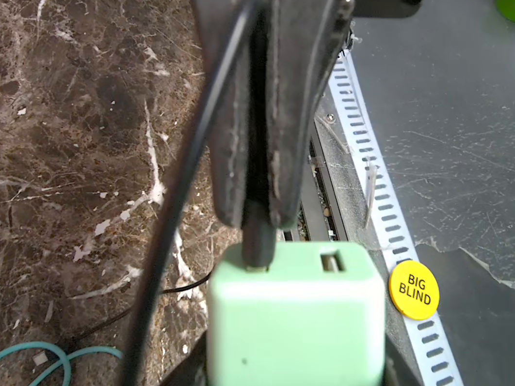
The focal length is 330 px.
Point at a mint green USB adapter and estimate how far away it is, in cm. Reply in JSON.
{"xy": [296, 346], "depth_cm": 6.9}
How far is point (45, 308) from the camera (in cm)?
25.3
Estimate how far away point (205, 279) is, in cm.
28.4
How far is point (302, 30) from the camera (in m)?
0.062
